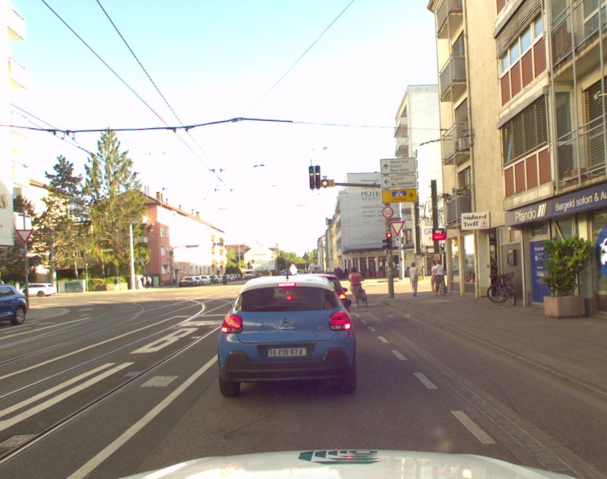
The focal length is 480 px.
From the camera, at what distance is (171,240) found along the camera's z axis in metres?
77.3

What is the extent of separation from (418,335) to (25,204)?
6313 centimetres

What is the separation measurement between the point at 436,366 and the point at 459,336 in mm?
3111

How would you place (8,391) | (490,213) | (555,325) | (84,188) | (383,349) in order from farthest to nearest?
(84,188) → (490,213) → (555,325) → (383,349) → (8,391)

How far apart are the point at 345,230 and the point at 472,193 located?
5547 centimetres

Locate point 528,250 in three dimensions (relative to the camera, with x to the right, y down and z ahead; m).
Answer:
(6.87, 0.34, 14.27)

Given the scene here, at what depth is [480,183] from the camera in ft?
59.4

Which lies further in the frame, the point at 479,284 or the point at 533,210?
the point at 479,284

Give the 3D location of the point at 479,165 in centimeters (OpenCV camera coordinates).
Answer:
(678, -277, 1818)

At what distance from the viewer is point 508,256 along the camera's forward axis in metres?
15.7

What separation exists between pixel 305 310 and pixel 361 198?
6944 cm

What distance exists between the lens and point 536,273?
1388cm

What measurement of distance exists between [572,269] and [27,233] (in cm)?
2470

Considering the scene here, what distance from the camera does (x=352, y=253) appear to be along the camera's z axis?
241 feet

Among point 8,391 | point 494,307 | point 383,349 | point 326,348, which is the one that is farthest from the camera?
point 494,307

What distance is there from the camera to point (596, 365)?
6154mm

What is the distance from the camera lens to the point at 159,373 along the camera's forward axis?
24.4 ft

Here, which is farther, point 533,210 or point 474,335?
point 533,210

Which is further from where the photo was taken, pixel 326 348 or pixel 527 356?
pixel 527 356

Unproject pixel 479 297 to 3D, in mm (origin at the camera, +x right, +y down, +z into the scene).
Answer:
(6935, 2262, 18367)

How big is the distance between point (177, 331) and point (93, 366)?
14.9ft

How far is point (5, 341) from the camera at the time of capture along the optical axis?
1280 centimetres

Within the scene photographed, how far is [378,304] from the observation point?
67.6ft
